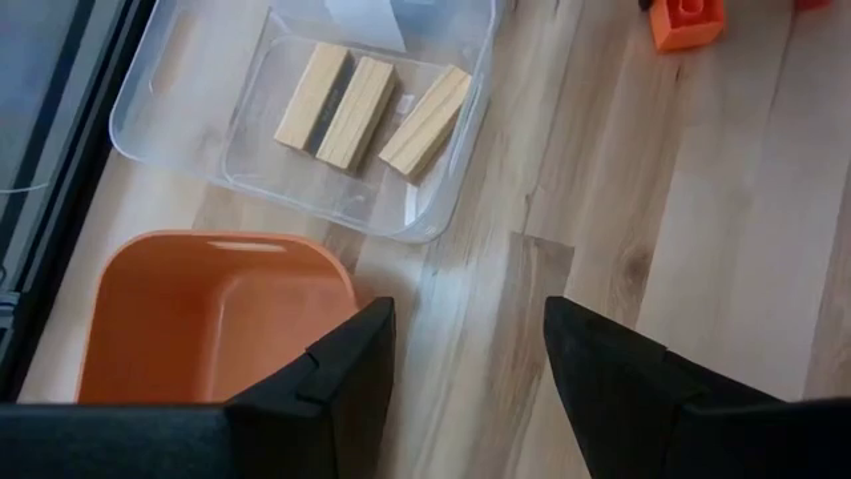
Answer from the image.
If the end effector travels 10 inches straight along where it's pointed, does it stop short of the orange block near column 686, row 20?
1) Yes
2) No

2

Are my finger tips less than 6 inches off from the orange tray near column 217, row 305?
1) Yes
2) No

2

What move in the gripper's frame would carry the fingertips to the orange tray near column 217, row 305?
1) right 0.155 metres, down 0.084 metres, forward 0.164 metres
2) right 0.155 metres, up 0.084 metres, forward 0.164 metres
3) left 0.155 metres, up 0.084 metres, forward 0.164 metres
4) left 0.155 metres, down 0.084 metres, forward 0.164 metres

4

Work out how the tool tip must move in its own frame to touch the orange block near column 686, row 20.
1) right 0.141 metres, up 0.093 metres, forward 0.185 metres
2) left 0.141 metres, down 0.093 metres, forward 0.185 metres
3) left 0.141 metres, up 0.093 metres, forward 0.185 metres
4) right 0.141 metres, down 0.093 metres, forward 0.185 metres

1

